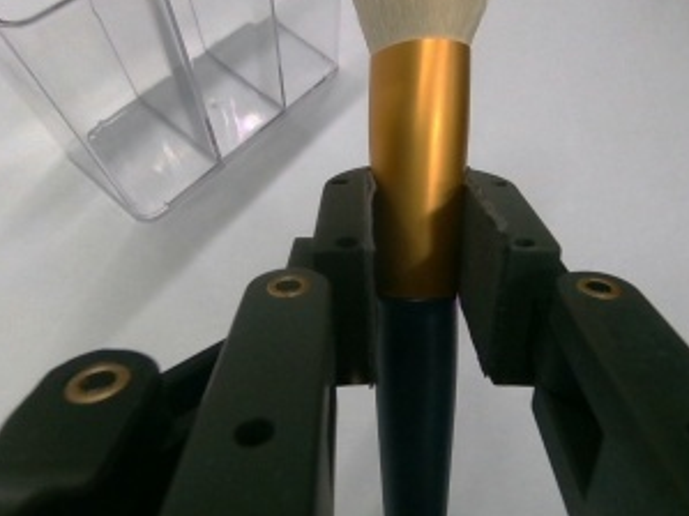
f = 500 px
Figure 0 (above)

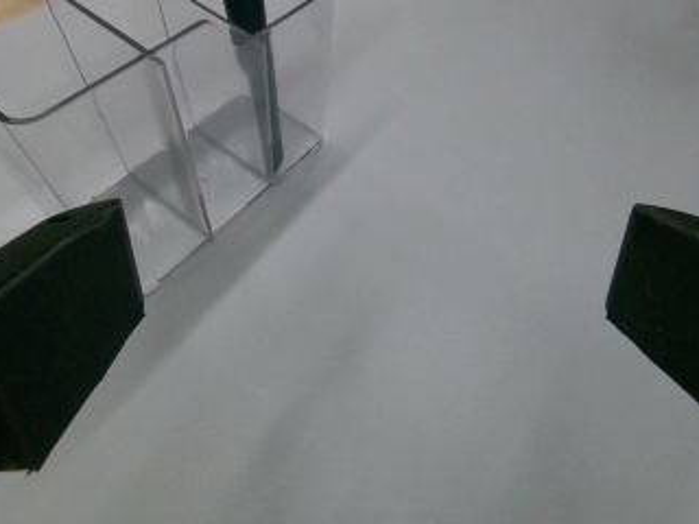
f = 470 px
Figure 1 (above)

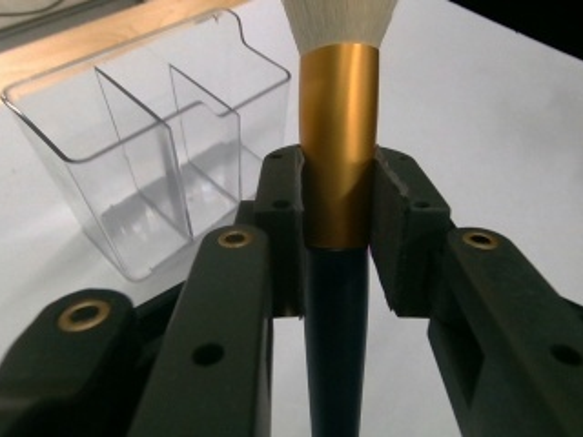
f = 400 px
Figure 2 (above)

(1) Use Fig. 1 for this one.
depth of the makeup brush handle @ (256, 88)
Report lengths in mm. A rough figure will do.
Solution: 177
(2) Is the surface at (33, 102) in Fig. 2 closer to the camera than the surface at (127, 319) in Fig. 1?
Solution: no
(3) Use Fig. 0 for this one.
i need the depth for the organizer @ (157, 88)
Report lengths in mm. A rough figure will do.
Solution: 175
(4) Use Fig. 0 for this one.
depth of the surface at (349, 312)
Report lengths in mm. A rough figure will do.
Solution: 84
